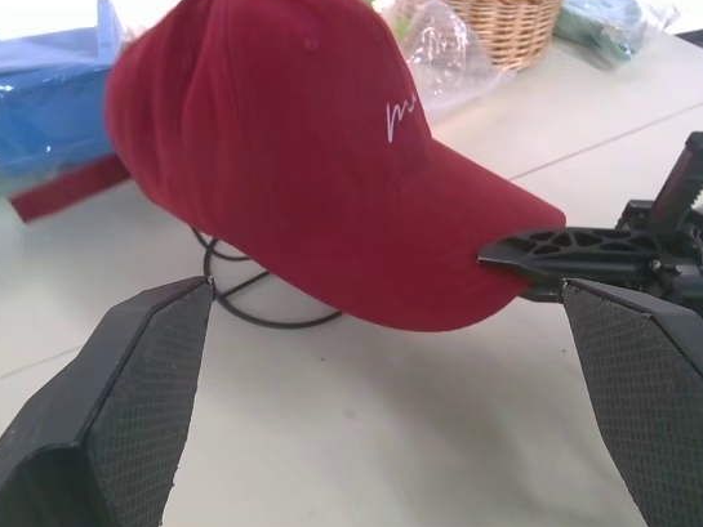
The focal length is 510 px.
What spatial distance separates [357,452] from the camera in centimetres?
28.6

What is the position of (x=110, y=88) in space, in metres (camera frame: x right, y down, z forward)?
(-0.130, -0.094, 0.267)

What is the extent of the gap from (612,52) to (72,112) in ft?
2.014

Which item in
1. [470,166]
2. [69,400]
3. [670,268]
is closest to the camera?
[69,400]

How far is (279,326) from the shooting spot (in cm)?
34.0

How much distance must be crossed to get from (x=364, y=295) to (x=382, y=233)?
3.0 cm

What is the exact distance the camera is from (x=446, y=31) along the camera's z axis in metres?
0.495

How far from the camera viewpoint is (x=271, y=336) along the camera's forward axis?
1.096ft

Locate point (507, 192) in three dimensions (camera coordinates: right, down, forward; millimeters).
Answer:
(78, -36, 256)

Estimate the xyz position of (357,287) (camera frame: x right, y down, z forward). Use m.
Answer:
(0.003, 0.011, 0.235)

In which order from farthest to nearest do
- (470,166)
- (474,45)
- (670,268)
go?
(474,45)
(470,166)
(670,268)

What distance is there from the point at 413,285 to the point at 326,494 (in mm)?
126

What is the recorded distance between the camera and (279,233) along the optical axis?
0.238 meters

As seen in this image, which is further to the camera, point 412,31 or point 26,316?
point 412,31

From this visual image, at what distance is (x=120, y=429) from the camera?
0.212ft

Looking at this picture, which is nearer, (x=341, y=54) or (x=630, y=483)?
(x=630, y=483)

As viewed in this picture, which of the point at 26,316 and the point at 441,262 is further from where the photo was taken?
the point at 26,316

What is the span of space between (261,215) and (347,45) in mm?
89

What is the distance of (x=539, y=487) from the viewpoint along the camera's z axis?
280 mm

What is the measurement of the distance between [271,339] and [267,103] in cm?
16.5

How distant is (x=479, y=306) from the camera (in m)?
0.225

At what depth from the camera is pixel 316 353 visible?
328 mm

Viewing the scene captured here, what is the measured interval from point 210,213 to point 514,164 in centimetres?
34.0
